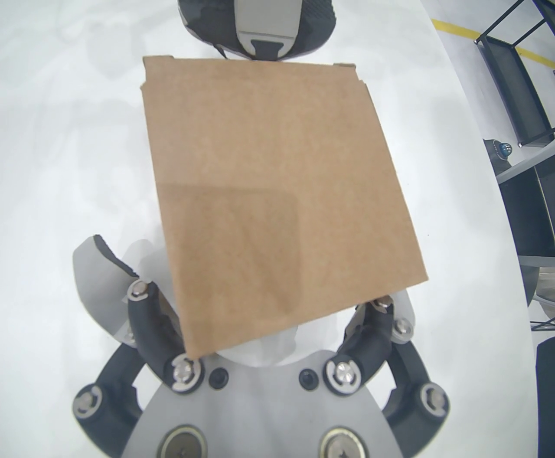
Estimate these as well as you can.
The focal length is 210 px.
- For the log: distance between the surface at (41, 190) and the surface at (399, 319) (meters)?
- Approximately 0.194 meters.
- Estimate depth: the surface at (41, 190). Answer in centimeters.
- Approximately 11.1 centimeters.
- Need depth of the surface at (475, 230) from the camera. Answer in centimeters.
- Approximately 17.8 centimeters.
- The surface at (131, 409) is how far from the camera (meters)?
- Approximately 0.061 meters.
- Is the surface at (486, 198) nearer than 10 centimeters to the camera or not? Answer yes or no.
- No.
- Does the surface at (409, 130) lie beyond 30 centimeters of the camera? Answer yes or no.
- No.
